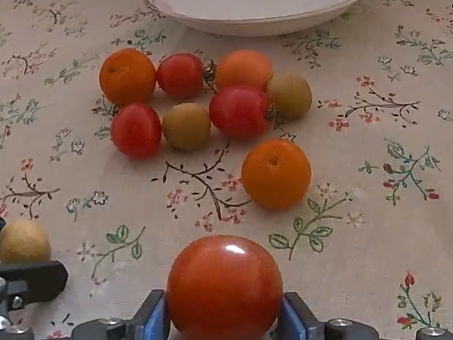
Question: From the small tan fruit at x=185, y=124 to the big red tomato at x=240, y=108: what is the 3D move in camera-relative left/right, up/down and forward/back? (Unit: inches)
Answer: 1.1 inches to the right, 0.3 inches up and 0.2 inches back.

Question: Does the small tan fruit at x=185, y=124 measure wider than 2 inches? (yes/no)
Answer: No.

